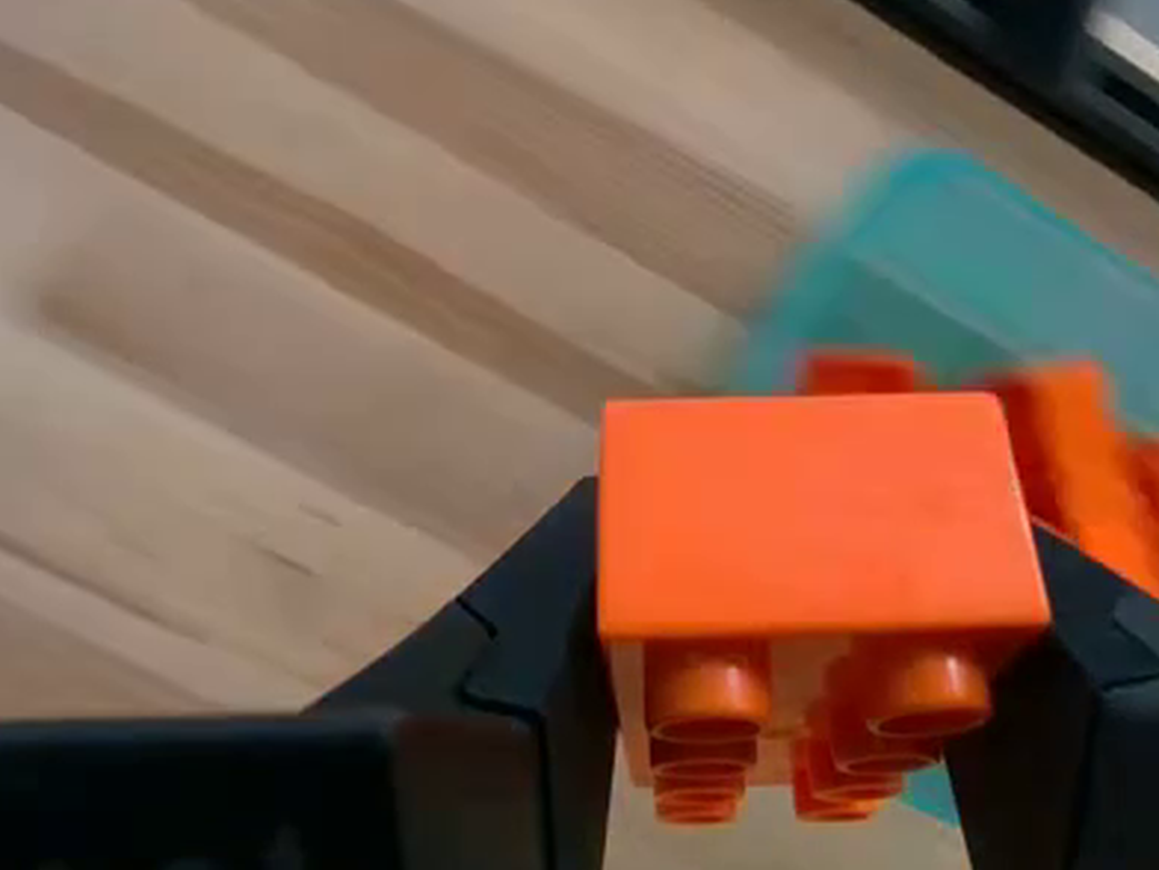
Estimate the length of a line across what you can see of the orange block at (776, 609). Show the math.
True size ≈ 3.2 cm
Edge pixels: (598, 613), (1044, 603)
Size in pixels = sqrt((1044 - 598)^2 + (613 - 603)^2) = 446 px
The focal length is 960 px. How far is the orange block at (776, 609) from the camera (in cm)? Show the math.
Depth = focal length * true size / size in pixels = 960 * 3.2 / 446 = 6.9 cm
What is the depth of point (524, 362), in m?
0.253
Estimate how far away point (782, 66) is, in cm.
27.4
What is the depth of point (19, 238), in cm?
22.9
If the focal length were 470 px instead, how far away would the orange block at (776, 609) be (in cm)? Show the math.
Depth = focal length * true size / size in pixels = 470 * 3.2 / 446 = 3.4 cm
